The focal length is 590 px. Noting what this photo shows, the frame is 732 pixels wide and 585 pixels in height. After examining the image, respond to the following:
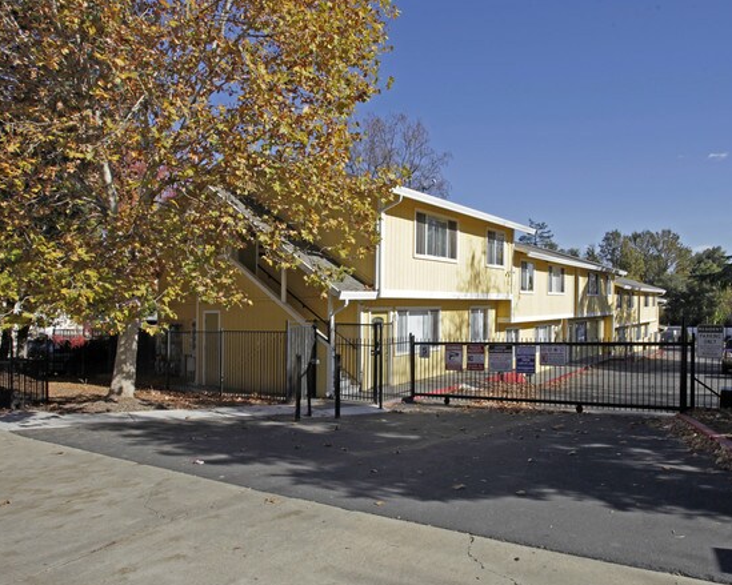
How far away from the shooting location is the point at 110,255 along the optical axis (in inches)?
448

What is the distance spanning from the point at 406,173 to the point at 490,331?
13180mm

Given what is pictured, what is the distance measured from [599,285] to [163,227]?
32.9m

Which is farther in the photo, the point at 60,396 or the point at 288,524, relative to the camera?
the point at 60,396

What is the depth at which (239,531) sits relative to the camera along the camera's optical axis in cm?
522

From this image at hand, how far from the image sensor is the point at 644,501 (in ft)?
19.1

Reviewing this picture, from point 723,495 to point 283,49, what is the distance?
10572mm

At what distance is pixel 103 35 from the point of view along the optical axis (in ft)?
36.4

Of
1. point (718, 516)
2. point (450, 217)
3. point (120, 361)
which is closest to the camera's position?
point (718, 516)

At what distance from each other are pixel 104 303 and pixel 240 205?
15.3 feet

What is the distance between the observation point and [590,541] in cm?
478

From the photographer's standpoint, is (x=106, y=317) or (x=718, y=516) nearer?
(x=718, y=516)

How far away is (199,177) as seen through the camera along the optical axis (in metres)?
12.0

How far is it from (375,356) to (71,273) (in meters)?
6.64

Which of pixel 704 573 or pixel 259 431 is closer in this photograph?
pixel 704 573

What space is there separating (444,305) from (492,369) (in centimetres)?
766

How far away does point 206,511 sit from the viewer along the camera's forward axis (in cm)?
580

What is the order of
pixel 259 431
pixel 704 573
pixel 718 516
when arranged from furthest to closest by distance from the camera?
1. pixel 259 431
2. pixel 718 516
3. pixel 704 573

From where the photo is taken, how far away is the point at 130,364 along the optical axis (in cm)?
1461

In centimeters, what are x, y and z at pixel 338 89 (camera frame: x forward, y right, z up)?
(1185, -55, 401)

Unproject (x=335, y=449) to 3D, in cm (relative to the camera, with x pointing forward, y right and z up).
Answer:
(875, -45, -232)

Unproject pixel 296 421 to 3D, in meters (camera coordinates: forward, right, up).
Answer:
(11.55, -1.34, -2.51)

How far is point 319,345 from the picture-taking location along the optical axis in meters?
17.2
